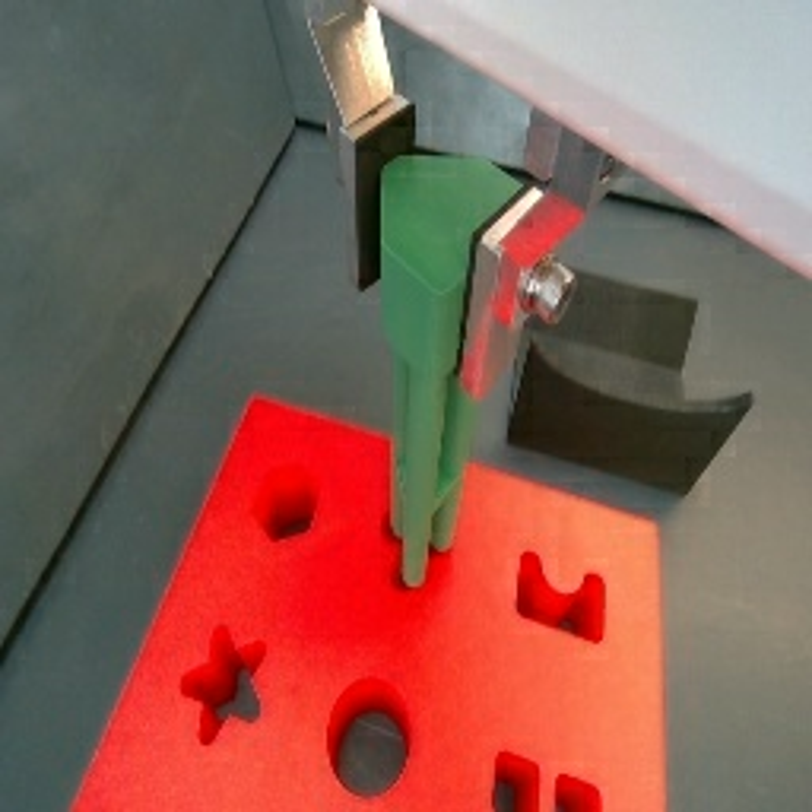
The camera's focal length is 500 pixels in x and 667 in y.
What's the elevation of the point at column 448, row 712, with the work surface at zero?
~4.9 cm
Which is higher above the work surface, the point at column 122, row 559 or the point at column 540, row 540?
The point at column 540, row 540
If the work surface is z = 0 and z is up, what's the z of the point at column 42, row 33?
~13.7 cm
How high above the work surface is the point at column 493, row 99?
~4.3 cm
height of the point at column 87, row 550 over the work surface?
~0.0 cm
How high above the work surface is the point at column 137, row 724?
~5.0 cm
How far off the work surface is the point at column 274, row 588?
~5.0 cm
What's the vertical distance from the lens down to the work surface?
~27.8 cm
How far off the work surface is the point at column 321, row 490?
~4.9 cm
